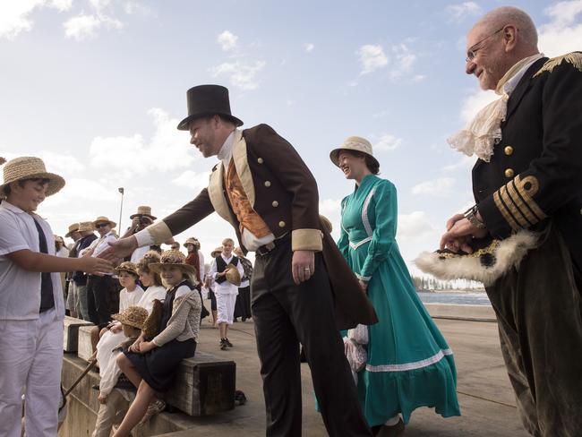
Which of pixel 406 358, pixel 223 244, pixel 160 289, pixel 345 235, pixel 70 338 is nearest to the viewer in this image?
pixel 406 358

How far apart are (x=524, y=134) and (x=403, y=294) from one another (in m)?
1.53

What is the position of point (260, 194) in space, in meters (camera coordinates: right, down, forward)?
(-0.16, -0.12, 2.32)

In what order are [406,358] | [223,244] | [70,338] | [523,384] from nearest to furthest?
[523,384] < [406,358] < [70,338] < [223,244]

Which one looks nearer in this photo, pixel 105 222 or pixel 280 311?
pixel 280 311

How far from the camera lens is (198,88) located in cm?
261

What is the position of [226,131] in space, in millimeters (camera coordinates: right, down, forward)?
(-375, -512, 2592)

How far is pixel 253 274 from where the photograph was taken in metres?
2.38

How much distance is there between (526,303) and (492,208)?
0.33 metres

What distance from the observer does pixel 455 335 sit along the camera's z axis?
789cm

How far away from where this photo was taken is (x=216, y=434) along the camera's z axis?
10.3 feet

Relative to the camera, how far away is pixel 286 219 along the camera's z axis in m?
2.25

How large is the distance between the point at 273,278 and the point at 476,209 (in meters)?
1.04

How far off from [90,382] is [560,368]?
547 cm

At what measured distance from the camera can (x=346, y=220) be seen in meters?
3.18

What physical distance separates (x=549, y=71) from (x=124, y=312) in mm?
4291

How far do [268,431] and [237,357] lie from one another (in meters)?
3.99

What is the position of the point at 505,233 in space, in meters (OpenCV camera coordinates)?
(0.73, 0.05, 1.51)

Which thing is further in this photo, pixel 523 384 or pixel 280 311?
pixel 280 311

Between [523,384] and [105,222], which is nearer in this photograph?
[523,384]

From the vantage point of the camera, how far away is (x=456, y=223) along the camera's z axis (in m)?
1.67

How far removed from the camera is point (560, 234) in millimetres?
1465

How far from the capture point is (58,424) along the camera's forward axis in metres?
3.69
